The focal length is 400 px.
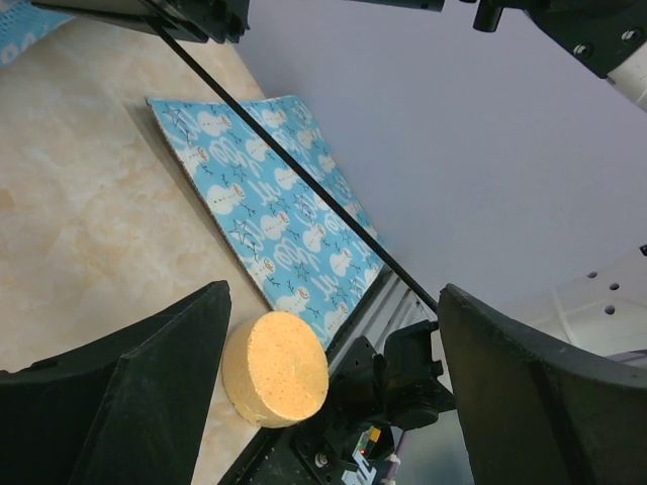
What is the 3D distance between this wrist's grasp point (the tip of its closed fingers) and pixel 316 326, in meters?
0.333

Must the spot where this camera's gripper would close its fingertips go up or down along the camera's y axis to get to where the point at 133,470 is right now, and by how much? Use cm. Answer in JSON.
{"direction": "down", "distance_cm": 2.8}

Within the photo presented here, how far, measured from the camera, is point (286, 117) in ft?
2.078

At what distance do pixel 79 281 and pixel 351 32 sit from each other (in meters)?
0.535

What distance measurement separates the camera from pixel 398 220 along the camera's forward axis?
0.703 meters

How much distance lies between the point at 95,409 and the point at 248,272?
367 mm

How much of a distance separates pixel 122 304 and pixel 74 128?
172 mm

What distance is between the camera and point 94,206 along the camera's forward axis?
341 millimetres

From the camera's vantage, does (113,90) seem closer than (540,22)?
No

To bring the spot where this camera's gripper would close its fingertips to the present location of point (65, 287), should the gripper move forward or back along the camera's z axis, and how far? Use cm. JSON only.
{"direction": "forward", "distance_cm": 14.7}

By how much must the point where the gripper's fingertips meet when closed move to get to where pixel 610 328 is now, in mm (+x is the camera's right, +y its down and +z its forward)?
(204, 43, 135)

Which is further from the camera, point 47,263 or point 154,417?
point 47,263

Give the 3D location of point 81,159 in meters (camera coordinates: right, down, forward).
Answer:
(-0.222, -0.075, 0.351)

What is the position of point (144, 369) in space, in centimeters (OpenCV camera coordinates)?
(-4.0, 2.7, 8.4)

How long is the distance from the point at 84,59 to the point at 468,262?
0.605 meters

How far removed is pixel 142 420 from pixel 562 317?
0.312m

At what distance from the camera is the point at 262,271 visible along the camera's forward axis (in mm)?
441

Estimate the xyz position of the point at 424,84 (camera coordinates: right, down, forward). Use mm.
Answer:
(147, -245, 606)

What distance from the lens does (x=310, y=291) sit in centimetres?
48.8

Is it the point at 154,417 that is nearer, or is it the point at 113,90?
the point at 154,417

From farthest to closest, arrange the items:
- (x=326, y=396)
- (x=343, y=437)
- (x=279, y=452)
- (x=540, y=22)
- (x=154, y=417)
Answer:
(x=343, y=437) → (x=326, y=396) → (x=279, y=452) → (x=540, y=22) → (x=154, y=417)

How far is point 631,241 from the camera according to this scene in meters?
0.565

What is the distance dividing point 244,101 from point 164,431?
0.540 meters

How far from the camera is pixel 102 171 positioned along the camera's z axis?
36.2cm

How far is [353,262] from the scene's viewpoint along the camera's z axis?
596 millimetres

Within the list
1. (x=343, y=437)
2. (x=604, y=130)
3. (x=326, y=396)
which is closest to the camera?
(x=326, y=396)

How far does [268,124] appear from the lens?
1.922 feet
